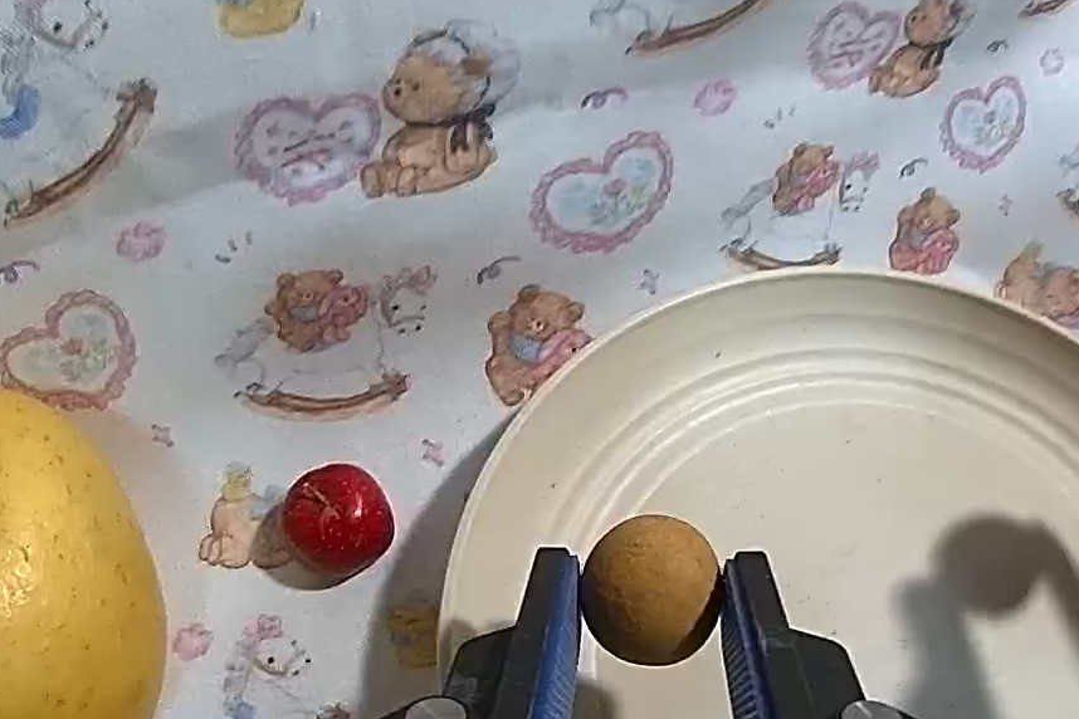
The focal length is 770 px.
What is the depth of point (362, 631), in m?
0.158
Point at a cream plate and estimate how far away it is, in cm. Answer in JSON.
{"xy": [907, 438], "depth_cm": 19.3}
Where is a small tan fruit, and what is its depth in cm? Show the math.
Location: (648, 575)
Opposite edges: (647, 664), (653, 514)
Span in pixels = sqrt((653 - 647)**2 + (664 - 514)**2) = 150 px
Actual span ~ 2.4 cm
Distance = focal length * actual span / span in pixels = 770 * 2.4 / 150 = 12.3 cm
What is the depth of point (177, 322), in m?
0.146
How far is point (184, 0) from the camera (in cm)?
10.2
